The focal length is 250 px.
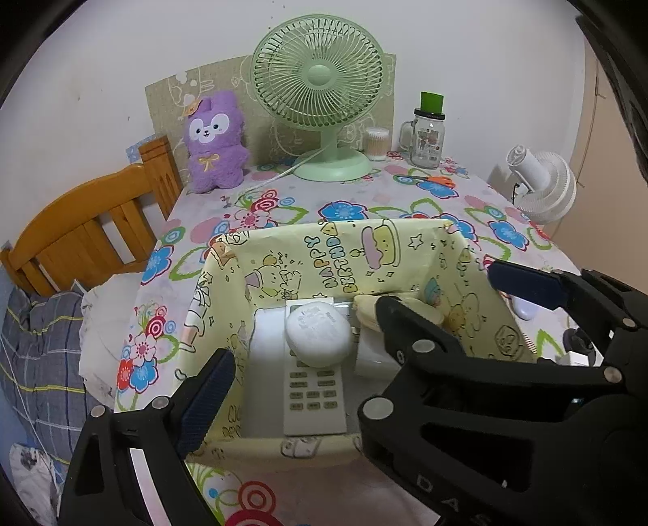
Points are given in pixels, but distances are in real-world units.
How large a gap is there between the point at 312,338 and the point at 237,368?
0.199ft

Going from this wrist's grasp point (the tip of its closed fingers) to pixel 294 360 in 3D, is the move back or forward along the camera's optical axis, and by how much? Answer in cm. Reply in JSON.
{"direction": "forward", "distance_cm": 5.3}

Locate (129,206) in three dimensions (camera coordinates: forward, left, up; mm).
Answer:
(472, 509, 197)

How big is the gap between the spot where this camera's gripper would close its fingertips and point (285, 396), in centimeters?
6.4

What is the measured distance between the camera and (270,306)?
0.232 meters

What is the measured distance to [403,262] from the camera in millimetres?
208

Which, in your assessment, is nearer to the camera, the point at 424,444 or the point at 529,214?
the point at 424,444

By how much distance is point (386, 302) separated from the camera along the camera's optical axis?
0.351 ft

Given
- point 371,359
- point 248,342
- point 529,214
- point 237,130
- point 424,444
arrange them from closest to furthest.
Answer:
point 424,444 < point 371,359 < point 248,342 < point 237,130 < point 529,214

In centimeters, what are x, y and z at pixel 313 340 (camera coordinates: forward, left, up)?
(17.1, 0.9, -4.0)

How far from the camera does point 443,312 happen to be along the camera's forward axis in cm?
19.6

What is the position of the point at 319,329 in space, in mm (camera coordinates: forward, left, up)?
(177, 5, -33)

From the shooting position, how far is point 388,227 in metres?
0.186

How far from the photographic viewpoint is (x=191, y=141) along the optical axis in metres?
0.396

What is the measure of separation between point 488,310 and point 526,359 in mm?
45

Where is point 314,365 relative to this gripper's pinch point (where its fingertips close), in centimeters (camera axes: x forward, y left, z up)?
(4.2, 0.8, -2.4)

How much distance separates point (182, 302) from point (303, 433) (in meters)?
0.210

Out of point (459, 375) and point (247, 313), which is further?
point (247, 313)

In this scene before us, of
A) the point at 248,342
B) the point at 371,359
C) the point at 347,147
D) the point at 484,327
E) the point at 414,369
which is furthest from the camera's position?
the point at 347,147

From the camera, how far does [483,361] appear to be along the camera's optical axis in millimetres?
60

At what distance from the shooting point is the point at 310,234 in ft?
0.604

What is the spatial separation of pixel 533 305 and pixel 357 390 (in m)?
0.240

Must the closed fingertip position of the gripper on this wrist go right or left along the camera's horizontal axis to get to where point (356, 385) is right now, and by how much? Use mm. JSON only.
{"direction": "right", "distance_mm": 24}

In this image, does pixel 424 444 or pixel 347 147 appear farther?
pixel 347 147

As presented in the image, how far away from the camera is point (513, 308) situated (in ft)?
0.777

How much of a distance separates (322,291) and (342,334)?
57mm

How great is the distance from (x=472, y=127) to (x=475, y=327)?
2.489 ft
